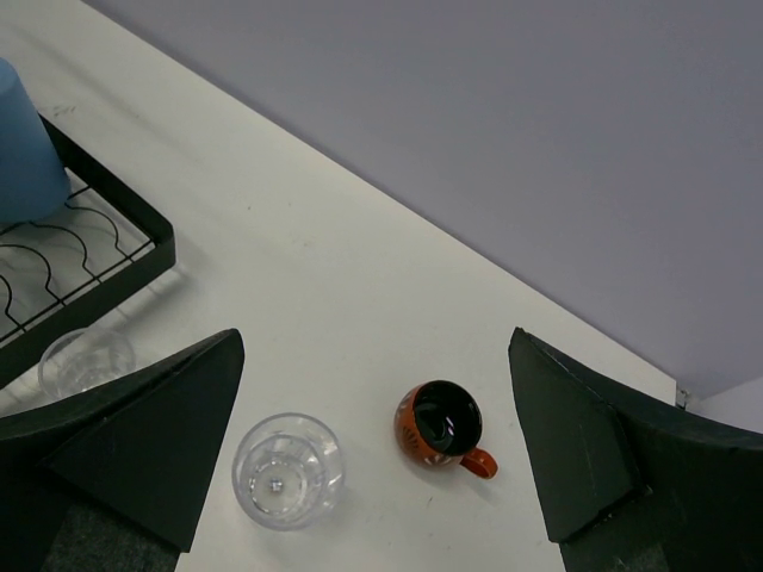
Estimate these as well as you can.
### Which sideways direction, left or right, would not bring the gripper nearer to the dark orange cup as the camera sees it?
left

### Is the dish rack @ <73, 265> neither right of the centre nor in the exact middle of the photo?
yes

